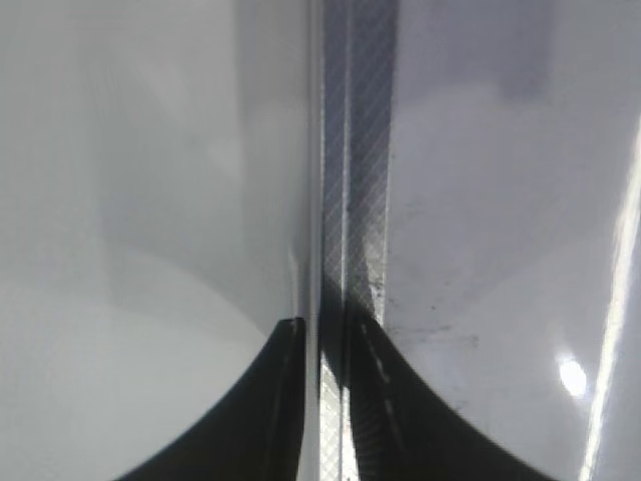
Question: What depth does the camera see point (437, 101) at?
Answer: It's 10.9 centimetres away.

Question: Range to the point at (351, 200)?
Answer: 11.3 centimetres from the camera.

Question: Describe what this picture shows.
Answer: A close-up view of a gripper's dark fingers at a vertical strip between two pale grey, shiny surfaces.

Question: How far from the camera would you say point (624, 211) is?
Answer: It's roughly 12.4 centimetres from the lens.

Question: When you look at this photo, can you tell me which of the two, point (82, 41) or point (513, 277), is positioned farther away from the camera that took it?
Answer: Point (513, 277), I'd say.

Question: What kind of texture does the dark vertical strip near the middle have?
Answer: A fine woven or crosshatched texture

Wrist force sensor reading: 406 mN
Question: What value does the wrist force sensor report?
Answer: 406 mN

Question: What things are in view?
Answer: Two dark gripper fingers, smooth grey panel-like surfaces, and a darker textured strip running between them.

